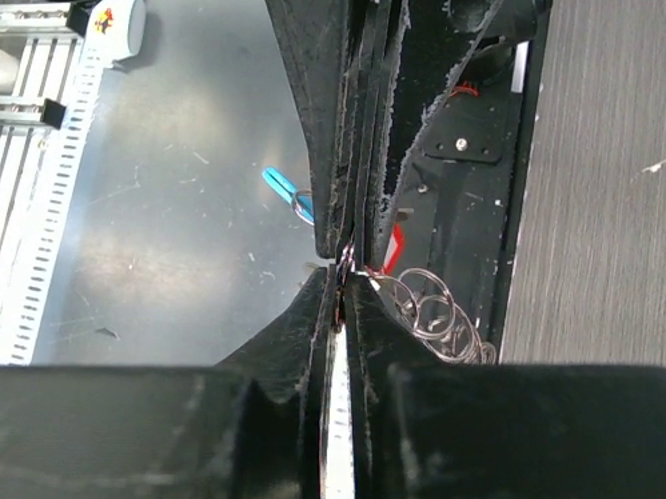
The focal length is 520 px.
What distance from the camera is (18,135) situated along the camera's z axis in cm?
62.0

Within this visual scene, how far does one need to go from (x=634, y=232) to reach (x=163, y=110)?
0.472 metres

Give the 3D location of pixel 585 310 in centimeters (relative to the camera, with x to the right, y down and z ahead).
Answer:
(20.5, 4.9, 41.9)

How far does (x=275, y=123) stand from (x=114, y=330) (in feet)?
0.880

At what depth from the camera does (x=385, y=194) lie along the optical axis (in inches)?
4.68

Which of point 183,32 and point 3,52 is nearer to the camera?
point 183,32

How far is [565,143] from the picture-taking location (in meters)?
0.437

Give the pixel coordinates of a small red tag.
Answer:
(390, 248)

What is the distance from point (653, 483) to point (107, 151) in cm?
62.0

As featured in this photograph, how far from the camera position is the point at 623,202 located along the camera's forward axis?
0.419 metres

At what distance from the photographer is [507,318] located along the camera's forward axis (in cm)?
43.7

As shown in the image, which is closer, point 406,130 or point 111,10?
point 406,130

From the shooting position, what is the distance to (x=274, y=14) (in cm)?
9.1

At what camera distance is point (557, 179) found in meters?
0.436

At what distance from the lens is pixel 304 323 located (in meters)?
0.103

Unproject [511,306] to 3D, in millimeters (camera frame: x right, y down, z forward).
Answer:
(150, 47, 436)

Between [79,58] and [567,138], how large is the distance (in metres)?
0.543

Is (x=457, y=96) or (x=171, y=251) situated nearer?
(x=457, y=96)
